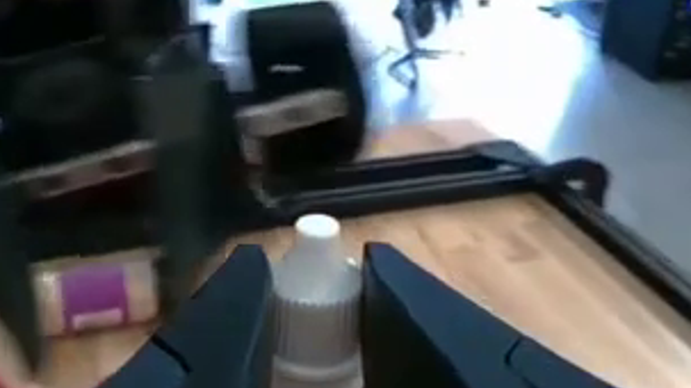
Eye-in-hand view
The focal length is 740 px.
pixel (242,147) or pixel (491,28) farther away	pixel (491,28)
closest to lens, pixel (559,83) or pixel (64,238)	pixel (64,238)
camera-to-pixel (662,149) distance	2918 mm
pixel (388,279) depth value	94 mm
estimated depth of pixel (126,368)	68 mm
